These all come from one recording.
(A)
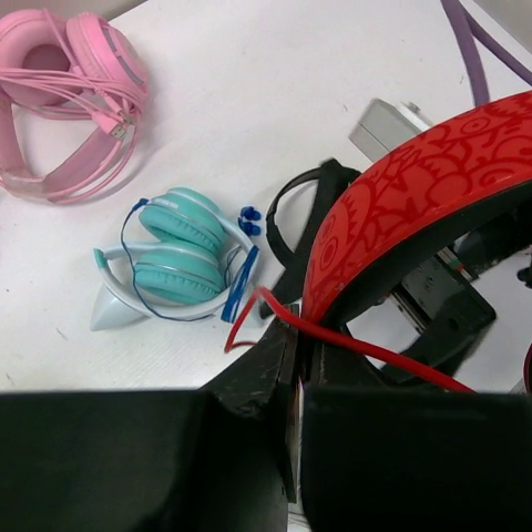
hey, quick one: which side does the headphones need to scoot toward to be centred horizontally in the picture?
Right.
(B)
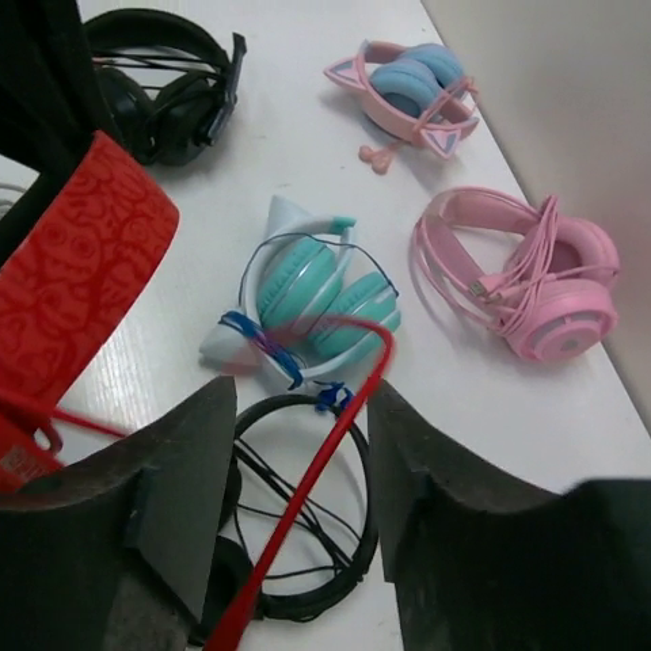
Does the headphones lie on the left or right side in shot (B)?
Right.
